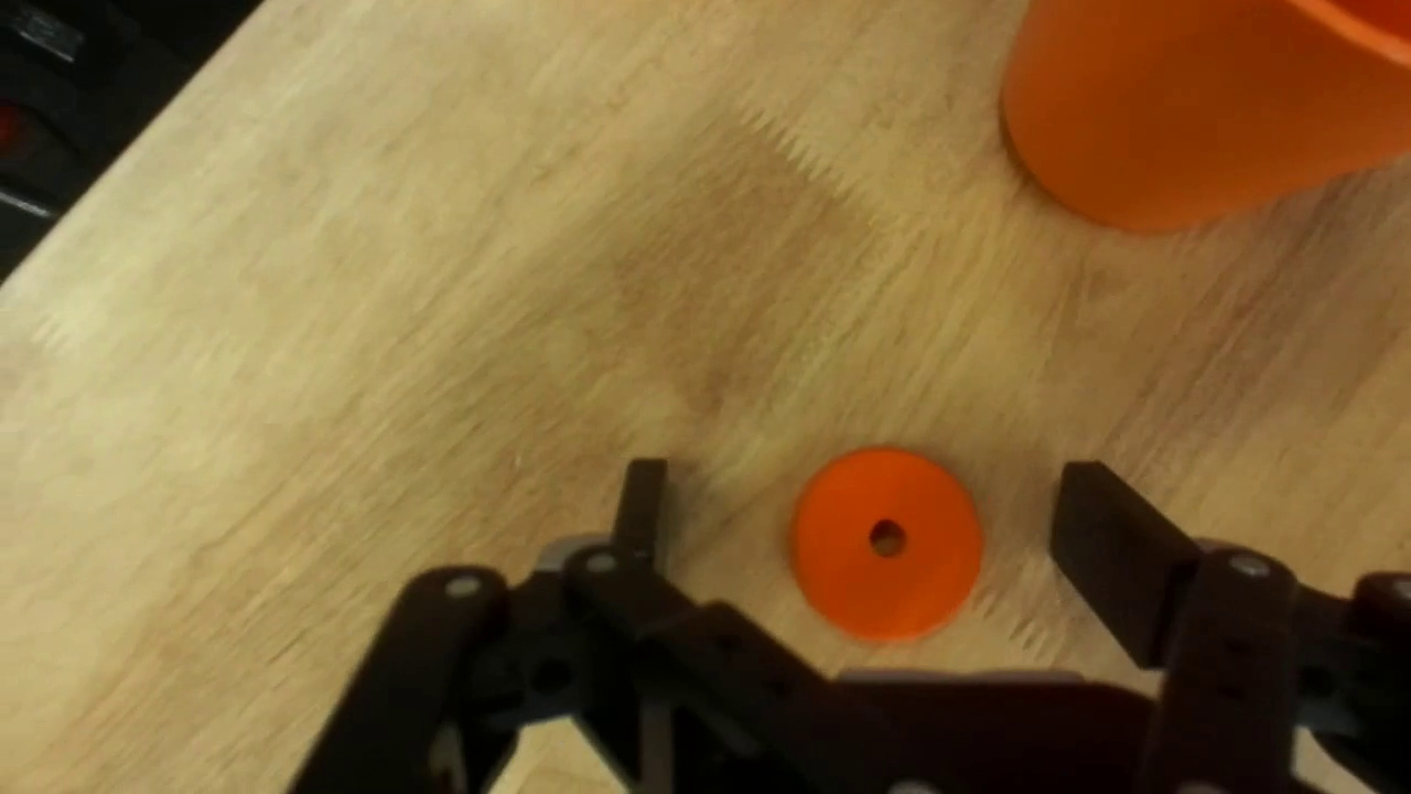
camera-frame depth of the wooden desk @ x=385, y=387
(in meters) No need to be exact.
That's 0.17 meters.
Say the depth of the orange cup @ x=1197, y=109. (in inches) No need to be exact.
4 inches.
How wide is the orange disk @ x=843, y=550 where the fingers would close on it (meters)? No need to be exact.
I'd estimate 0.04 meters.
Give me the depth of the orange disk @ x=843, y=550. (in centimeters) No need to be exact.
Estimated at 15 centimeters.
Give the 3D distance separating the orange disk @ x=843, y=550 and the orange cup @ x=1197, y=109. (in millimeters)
That's roughly 91 millimeters.
